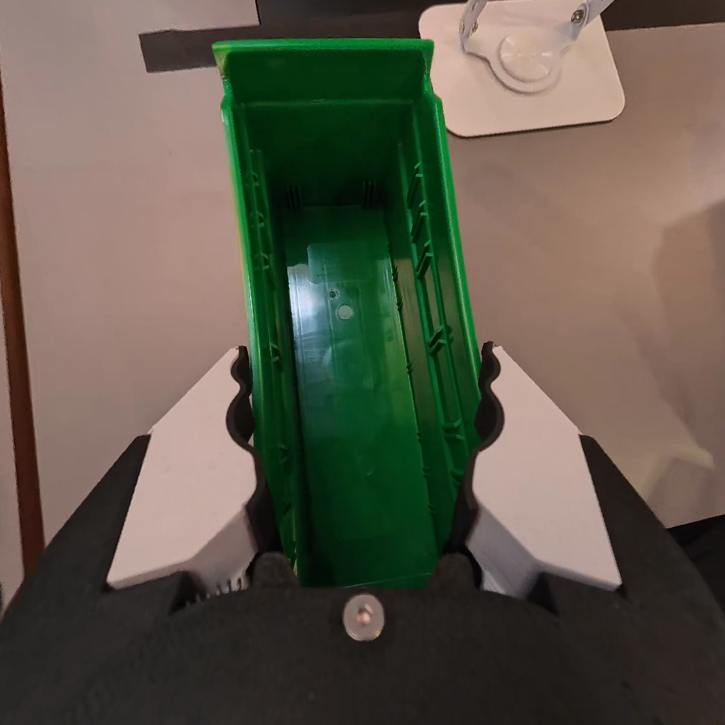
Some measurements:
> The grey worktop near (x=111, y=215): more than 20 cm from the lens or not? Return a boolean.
true
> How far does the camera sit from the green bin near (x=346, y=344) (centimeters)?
23.5 cm
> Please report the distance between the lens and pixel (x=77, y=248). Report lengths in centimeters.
34.8 cm
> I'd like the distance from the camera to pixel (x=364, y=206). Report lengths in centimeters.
26.5 cm
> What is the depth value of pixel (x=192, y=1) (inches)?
15.9 in
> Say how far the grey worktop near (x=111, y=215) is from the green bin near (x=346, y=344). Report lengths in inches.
11.9 in
